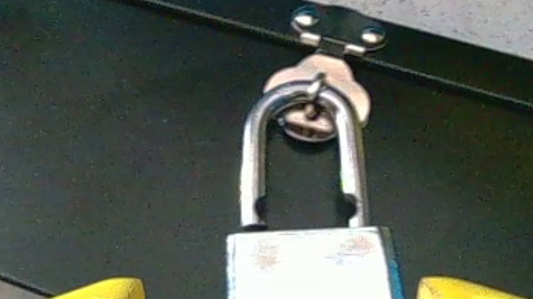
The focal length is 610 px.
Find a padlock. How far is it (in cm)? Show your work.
Location: (317, 296)
Edges: (228, 249), (390, 237)
Size in the image = √((390 - 228)² + (249 - 237)²) = 162 px
Physical size ≈ 2.7 cm
Distance from the camera = focal length × physical size / size in the image = 610 × 2.7 / 162 = 10.2 cm
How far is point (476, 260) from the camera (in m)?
0.118
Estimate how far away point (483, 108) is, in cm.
13.9
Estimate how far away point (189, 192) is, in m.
0.124
